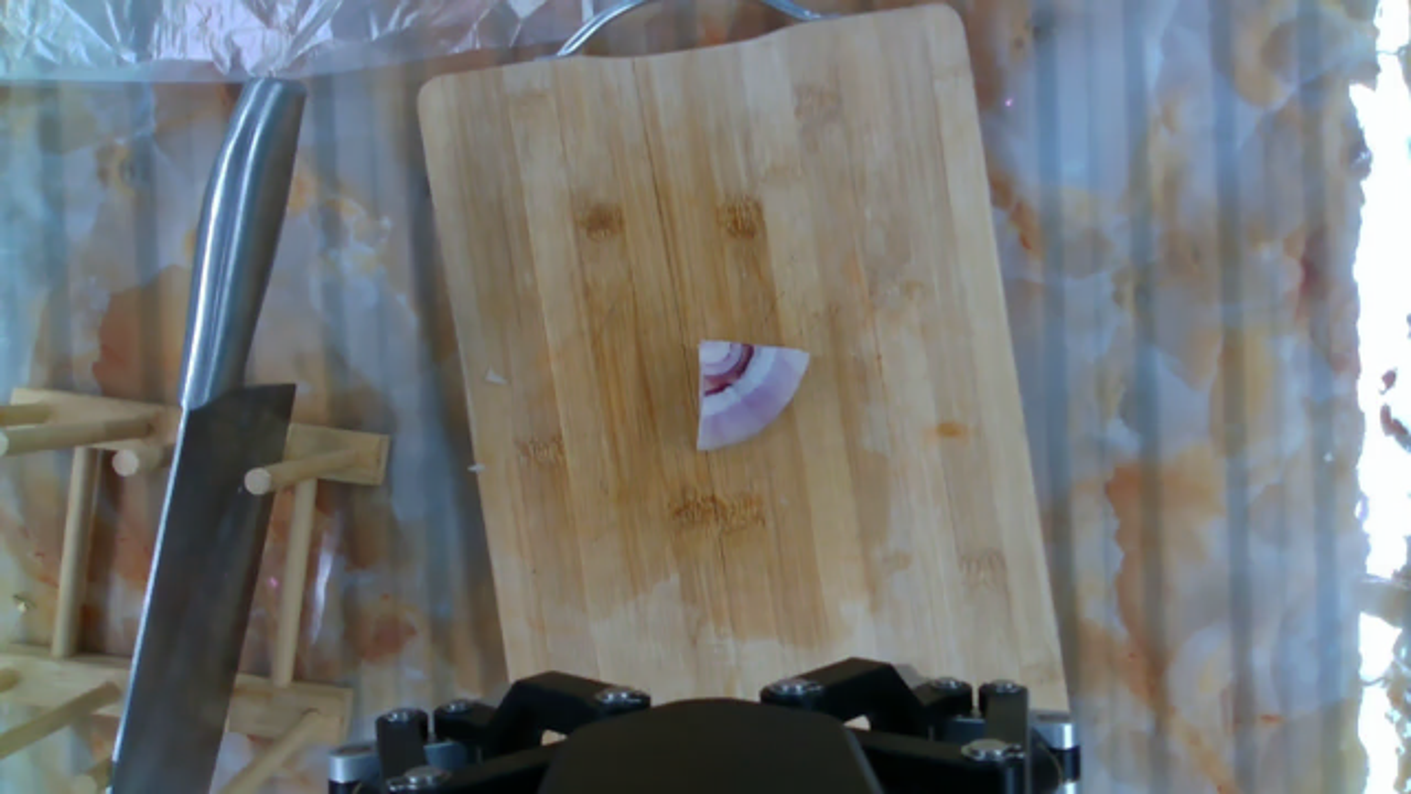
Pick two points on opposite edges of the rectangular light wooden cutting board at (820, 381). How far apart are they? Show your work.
Physical size ≈ 23.5 cm
Opposite edges: (474, 434), (1010, 352)
Size in the image = √((1010 - 474)² + (434 - 352)²) = 542 px
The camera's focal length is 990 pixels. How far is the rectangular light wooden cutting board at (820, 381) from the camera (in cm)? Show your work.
Depth = focal length · physical size / size in the image = 990 · 23.5 / 542 = 42.9 cm
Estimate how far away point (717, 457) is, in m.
0.429
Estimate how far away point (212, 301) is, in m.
0.343
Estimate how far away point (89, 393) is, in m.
0.441
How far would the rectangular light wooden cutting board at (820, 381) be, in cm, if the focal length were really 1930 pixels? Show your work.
Depth = focal length · physical size / size in the image = 1930 · 23.5 / 542 = 83.7 cm
